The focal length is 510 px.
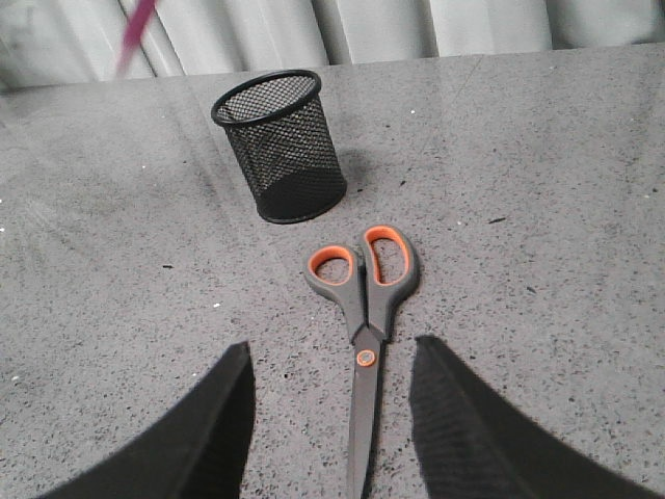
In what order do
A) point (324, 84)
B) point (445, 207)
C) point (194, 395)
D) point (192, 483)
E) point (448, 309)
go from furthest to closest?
point (324, 84), point (445, 207), point (448, 309), point (194, 395), point (192, 483)

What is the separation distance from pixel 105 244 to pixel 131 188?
0.100 meters

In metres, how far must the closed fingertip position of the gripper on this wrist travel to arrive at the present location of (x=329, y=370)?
0.183

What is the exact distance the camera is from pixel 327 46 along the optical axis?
0.702 m

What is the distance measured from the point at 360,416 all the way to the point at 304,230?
17.8 cm

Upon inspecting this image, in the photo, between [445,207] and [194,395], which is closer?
[194,395]

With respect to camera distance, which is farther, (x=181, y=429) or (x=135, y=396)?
(x=135, y=396)

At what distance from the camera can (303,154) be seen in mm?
400

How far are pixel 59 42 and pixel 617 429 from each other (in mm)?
1014

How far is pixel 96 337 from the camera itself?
0.370 m

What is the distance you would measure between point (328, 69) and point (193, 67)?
248mm

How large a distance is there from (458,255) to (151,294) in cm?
23.2

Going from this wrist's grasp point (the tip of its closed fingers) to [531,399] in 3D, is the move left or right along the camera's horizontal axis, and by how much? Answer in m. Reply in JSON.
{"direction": "right", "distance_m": 0.094}

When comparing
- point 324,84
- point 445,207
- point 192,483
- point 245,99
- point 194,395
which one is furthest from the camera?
point 324,84

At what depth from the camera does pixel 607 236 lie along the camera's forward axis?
0.321 meters

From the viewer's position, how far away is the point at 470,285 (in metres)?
0.320

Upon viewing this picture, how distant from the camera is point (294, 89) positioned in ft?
1.400

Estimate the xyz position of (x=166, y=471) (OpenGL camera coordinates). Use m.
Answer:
(-0.022, -0.030, -0.067)

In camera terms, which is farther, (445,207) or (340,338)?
(445,207)

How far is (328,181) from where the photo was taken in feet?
1.379

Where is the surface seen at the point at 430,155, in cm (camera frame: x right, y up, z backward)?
(8.3, 7.3, -45.1)

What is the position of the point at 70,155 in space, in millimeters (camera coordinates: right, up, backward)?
(-349, 108, -672)

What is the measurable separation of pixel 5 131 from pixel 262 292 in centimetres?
70.7

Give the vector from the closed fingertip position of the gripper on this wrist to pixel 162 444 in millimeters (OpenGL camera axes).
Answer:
(-26, 2, 43)

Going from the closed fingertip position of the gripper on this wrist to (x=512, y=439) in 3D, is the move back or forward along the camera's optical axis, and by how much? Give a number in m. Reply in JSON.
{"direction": "back", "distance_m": 0.044}

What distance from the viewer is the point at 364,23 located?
63.6cm

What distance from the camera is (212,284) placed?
384 mm
